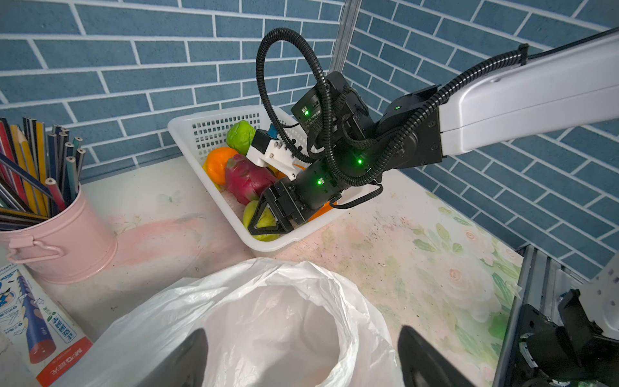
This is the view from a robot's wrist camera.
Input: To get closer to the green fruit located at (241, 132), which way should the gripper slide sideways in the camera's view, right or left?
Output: left
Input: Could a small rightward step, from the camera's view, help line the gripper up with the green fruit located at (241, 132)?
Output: no
